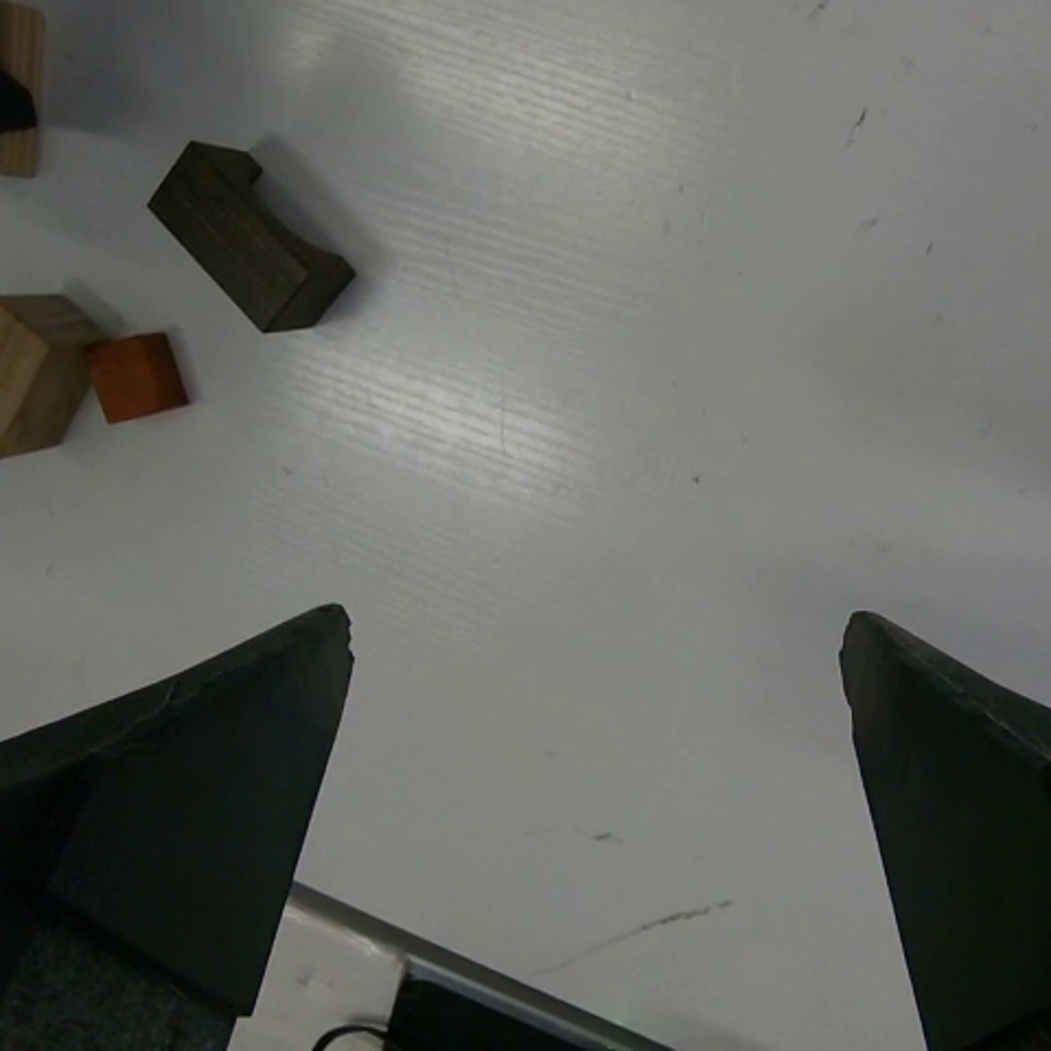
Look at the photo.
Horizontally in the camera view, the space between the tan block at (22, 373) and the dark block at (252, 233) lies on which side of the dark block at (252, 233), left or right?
Left
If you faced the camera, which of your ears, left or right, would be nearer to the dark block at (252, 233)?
Right
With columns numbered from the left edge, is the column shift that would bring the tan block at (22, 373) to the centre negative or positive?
Positive
